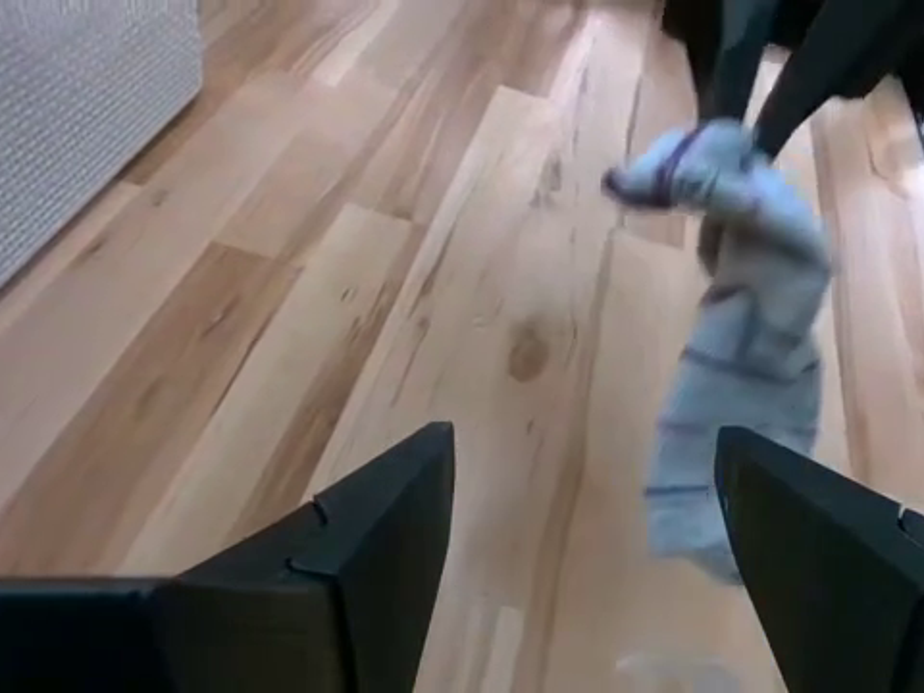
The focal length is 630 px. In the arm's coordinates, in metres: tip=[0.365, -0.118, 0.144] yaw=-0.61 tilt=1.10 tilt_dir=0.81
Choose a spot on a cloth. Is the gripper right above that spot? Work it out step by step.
Cloth: at (747, 378)
Spot straight below the gripper: (453, 663)
Error right in the picture ~ 0.055 m
Error up in the picture ~ 0.045 m
Picture right, in the arm's axes = (cos(yaw), sin(yaw)) = (cos(-0.61), sin(-0.61)) = (0.820, -0.573)
Picture up, in the arm's axes = (-sin(yaw), cos(yaw)) = (0.573, 0.820)
Move = error right * picture right + error up * picture up = 0.055 * (0.820, -0.573) + 0.045 * (0.573, 0.820) = (0.071, 0.005) m
Target = tip + move = (0.365, -0.118) + (0.071, 0.005) = (0.436, -0.113) m
Length of the move = sqrt(0.071**2 + 0.005**2) = 0.071 m
Lined up (within 0.02 m)? 0.071 >= 0.02, so no
